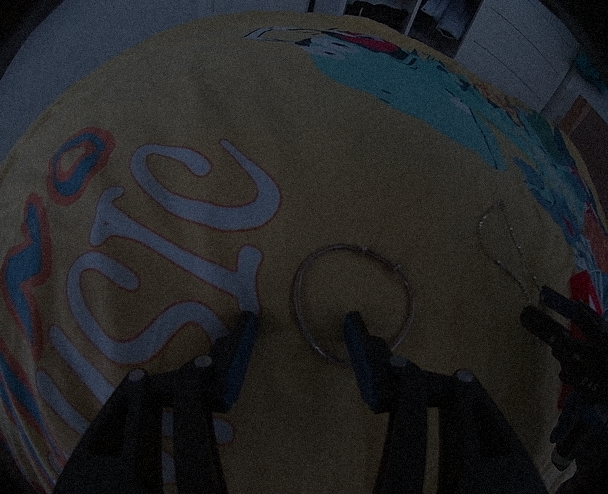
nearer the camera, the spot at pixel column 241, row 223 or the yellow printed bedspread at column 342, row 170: the spot at pixel column 241, row 223
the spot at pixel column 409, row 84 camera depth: 24.9 centimeters
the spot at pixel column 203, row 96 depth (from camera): 15.5 centimeters
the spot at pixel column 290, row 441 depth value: 8.1 centimeters
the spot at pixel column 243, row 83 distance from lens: 17.3 centimeters
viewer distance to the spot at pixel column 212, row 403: 6.1 centimeters
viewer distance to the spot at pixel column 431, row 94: 25.4 centimeters
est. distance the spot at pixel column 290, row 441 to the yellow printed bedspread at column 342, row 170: 15.8 centimeters
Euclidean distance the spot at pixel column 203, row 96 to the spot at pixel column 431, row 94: 32.3 centimeters
